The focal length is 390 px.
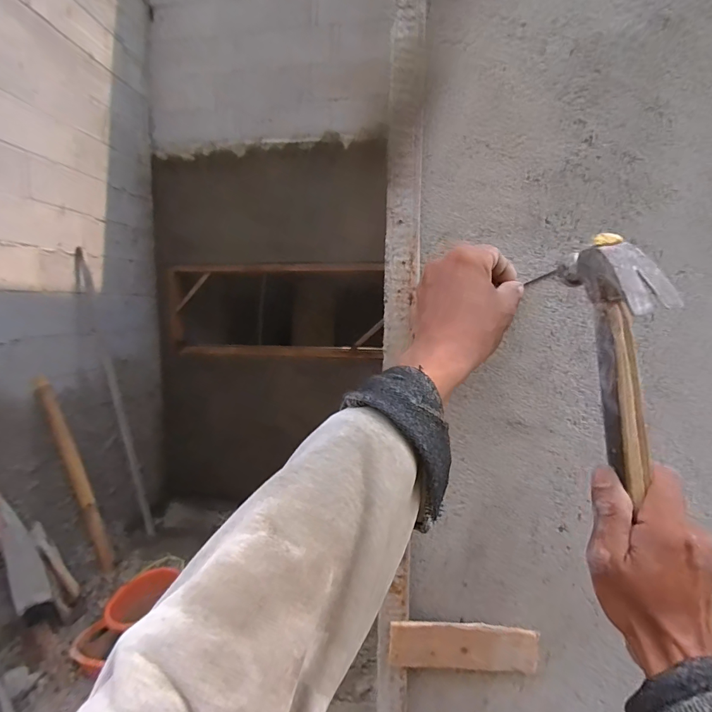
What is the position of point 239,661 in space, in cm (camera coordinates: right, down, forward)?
(-5.1, 13.4, 17.1)

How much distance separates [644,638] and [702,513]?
172 mm

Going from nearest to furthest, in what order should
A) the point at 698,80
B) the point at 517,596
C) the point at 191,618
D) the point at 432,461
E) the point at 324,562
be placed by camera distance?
the point at 191,618 → the point at 324,562 → the point at 432,461 → the point at 698,80 → the point at 517,596

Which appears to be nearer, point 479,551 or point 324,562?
point 324,562

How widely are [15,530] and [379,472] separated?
1810mm

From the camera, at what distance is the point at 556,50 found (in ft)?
1.077

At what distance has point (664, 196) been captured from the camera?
0.328 m

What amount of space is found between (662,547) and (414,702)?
336mm

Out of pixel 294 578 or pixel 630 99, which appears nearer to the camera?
pixel 294 578

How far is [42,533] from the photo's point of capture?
1705 millimetres

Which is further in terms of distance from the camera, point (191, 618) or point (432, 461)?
point (432, 461)

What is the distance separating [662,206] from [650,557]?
0.276 meters

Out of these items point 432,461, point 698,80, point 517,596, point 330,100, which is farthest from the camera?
point 330,100

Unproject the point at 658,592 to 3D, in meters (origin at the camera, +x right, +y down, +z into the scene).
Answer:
(0.188, 0.147, 0.242)

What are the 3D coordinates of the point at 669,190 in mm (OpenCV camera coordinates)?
(263, -138, 327)

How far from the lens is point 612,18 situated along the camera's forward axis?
31.7cm

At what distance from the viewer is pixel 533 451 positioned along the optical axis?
37.5cm

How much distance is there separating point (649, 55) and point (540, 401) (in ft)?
0.980

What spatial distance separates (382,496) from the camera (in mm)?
216

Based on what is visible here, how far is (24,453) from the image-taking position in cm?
155.6

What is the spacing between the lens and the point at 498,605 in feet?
1.307

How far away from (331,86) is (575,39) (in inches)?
87.73

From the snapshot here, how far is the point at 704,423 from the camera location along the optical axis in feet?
1.132
